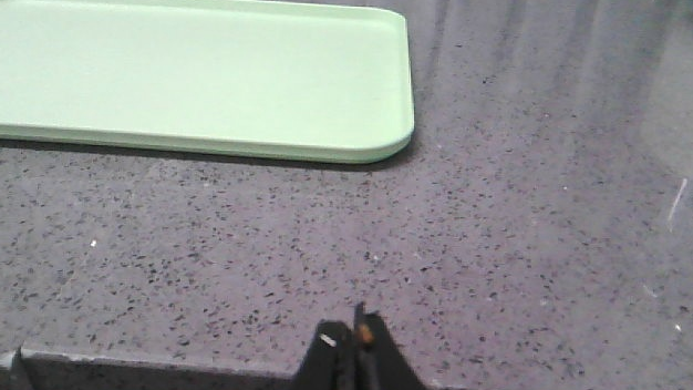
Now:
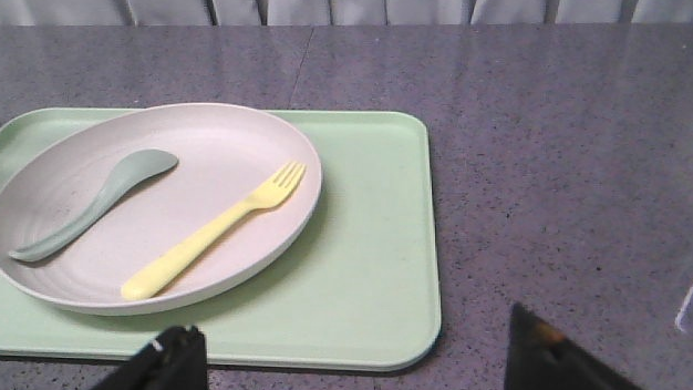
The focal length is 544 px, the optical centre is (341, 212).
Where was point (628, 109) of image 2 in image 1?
[601, 28]
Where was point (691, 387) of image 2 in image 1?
[669, 190]
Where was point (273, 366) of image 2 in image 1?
[235, 156]
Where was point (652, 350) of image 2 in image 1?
[628, 166]
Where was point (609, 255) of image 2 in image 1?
[584, 109]
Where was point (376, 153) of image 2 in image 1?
[354, 37]
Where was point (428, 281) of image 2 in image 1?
[402, 112]
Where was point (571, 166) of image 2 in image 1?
[547, 57]
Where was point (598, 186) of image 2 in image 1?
[573, 69]
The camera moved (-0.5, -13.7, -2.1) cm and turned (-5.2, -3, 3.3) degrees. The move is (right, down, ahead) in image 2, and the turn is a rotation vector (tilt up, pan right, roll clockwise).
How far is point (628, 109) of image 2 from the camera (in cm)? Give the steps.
Match in image 1: (601, 28)
Lens distortion: small
Without the rotation = (601, 28) rotated by (5.2, 3, -3.3) degrees = (634, -52)
Shift in y = -52 - 109 = -161 px
Pixels from centre = -52 - 212 = -264 px
Depth = (focal length * move down - pixels from centre * move ahead) / shift = (544 * (-13.7) - (-264) * (-2.1)) / (-161) = (-7452.8 - 554.4) / (-161) = -8007.2 / (-161) = 49.7 cm
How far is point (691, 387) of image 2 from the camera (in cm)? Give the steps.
Match in image 1: (669, 190)
Lens distortion: small
Without the rotation = (669, 190) rotated by (5.2, 3, -3.3) degrees = (709, 118)
Shift in y = 118 - 387 = -269 px
Pixels from centre = 118 - 212 = -94 px
Depth = (focal length * move down - pixels from centre * move ahead) / shift = (544 * (-13.7) - (-94) * (-2.1)) / (-269) = (-7452.8 - 197.4) / (-269) = -7650.2 / (-269) = 28.4 cm
